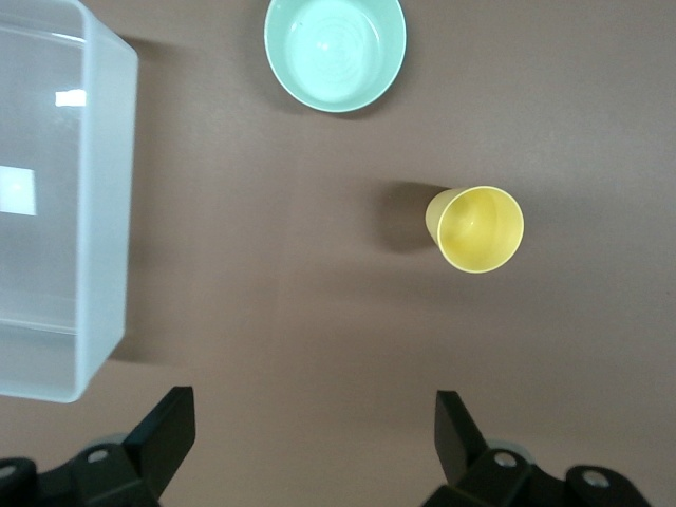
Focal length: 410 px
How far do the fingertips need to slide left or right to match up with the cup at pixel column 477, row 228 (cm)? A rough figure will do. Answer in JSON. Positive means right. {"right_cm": 15}
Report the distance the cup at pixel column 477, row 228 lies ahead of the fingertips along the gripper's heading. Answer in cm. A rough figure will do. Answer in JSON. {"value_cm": 26}
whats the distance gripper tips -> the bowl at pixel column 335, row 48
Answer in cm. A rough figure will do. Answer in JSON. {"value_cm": 34}
